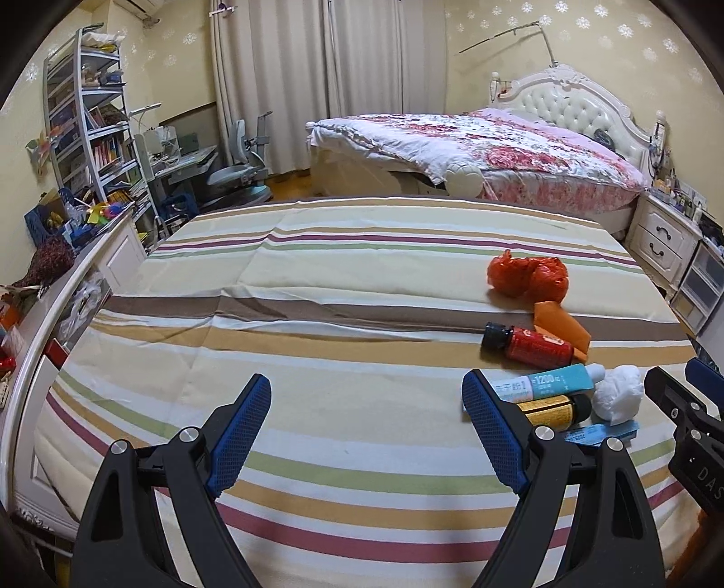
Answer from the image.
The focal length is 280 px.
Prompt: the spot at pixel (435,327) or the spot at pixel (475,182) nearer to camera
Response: The spot at pixel (435,327).

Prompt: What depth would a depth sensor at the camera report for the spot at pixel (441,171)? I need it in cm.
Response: 59.4 centimetres.

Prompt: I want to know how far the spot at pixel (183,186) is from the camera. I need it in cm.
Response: 171.5 centimetres.

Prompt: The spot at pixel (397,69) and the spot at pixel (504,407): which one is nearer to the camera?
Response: The spot at pixel (504,407).

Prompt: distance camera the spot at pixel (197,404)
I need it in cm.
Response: 16.8 centimetres.

